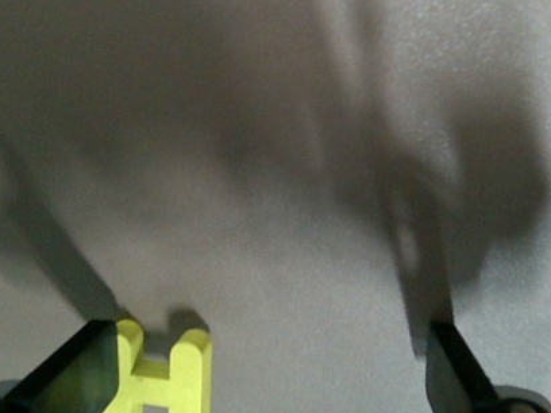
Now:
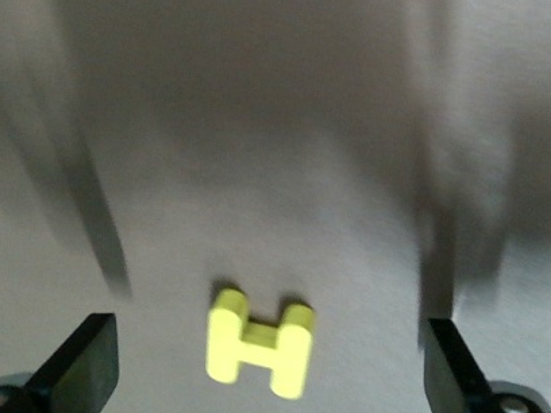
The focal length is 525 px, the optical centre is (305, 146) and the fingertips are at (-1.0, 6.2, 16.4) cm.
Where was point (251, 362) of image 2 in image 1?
[145, 403]
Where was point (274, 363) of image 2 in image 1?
[169, 399]
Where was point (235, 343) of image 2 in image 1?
[127, 380]
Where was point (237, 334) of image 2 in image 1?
[129, 368]
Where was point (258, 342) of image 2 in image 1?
[150, 373]
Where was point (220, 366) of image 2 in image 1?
out of view
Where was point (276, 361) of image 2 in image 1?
[170, 395]
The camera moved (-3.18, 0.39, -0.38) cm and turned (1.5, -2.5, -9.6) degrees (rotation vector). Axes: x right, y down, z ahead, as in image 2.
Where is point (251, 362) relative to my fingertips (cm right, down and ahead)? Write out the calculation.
Same point in image 1: (145, 403)
Lens distortion: small
With the camera's turn undone = (145, 403) rotated by (-1.5, 2.5, 9.6) degrees = (126, 388)
Parallax in x = 126 - 251 = -125 px
Pixels from centre = 126 - 305 = -179 px
Depth = (focal length × move right - pixels from centre × move ahead) / parallax = (525 × (-3.18) - (-179) × (-0.38)) / (-125) = (-1669.5 - 68.02) / (-125) = -1737.52 / (-125) = 13.9 cm
Right of the camera = (x - centre x) × depth / focal length = (251 - 305) × 13.9 / 525 = -1.4 cm
Down from the camera = (y - centre y) × depth / focal length = (362 - 146) × 13.9 / 525 = 5.7 cm
From the fingertips = (right, down, depth) - fingertips = (-1.4, 5.7, 13.9) - (-1.0, 6.2, 16.4) = (-0.4, -0.5, -2.5) cm
Is that point where the fingertips would close? yes
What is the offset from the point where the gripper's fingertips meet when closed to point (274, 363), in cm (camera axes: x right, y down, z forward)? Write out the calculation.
Same point in image 1: (169, 399)
Lens distortion: small
With the camera's turn undone = (169, 399) rotated by (-1.5, 2.5, 9.6) degrees = (150, 388)
Parallax in x = 150 - 274 = -124 px
Pixels from centre = 150 - 305 = -155 px
Depth = (focal length × move right - pixels from centre × move ahead) / parallax = (525 × (-3.18) - (-155) × (-0.38)) / (-124) = (-1669.5 - 58.9) / (-124) = -1728.4 / (-124) = 13.9 cm
Right of the camera = (x - centre x) × depth / focal length = (274 - 305) × 13.9 / 525 = -0.8 cm
Down from the camera = (y - centre y) × depth / focal length = (363 - 146) × 13.9 / 525 = 5.7 cm
From the fingertips = (right, down, depth) - fingertips = (-0.8, 5.7, 13.9) - (-1.0, 6.2, 16.4) = (0.2, -0.5, -2.5) cm
Is that point where the fingertips would close? yes
